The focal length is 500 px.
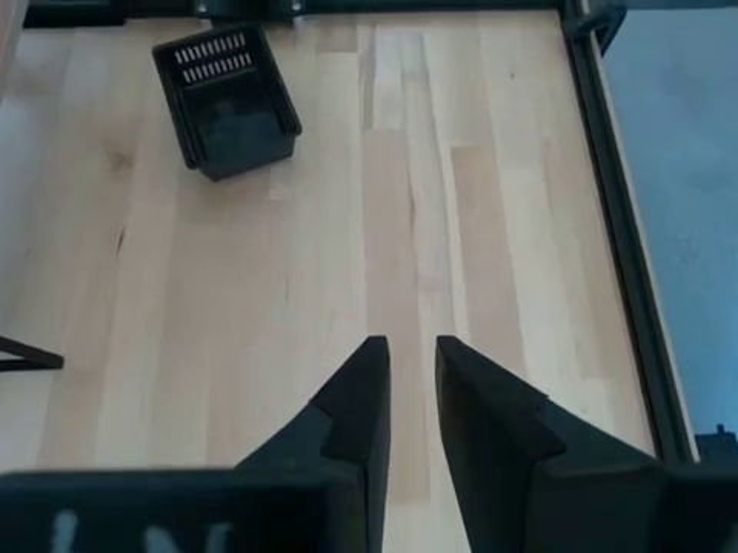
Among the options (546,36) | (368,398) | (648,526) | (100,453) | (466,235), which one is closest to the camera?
(648,526)

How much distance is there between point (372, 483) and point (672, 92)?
1.800 m

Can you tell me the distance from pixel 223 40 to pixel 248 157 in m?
0.142

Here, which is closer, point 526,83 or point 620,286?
point 620,286

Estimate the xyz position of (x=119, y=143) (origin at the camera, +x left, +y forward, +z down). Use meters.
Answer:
(0.264, 0.523, -0.140)

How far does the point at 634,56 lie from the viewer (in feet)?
5.054

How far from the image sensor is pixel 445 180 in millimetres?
509

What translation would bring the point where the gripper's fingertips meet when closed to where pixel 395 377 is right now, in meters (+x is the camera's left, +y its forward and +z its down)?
(-0.013, 0.331, 0.071)

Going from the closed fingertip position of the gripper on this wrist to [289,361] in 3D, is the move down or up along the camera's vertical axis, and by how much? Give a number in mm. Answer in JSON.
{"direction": "down", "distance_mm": 58}

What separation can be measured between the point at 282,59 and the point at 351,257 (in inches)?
10.06

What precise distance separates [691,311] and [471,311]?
1101mm

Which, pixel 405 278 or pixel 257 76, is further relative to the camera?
pixel 257 76

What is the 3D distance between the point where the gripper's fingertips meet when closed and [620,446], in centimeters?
5.3

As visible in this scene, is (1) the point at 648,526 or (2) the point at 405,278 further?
(2) the point at 405,278

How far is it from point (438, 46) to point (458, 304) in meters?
0.308

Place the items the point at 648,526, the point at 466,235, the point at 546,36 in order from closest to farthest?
the point at 648,526 → the point at 466,235 → the point at 546,36

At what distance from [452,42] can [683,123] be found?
123.5cm

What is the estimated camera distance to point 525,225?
49.2cm

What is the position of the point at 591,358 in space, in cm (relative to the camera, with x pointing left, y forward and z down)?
(-20.0, 44.7, 7.4)

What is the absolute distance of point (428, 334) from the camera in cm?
45.4

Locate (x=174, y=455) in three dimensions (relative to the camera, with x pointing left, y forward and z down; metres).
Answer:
(0.162, 0.415, 0.149)

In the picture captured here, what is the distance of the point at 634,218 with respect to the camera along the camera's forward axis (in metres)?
0.480

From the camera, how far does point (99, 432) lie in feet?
1.382

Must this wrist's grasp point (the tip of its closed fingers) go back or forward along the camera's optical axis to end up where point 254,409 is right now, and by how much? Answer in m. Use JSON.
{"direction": "forward", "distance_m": 0.320}

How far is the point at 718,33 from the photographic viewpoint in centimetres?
156.9

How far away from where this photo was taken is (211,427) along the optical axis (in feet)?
1.390

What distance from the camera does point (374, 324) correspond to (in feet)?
1.497
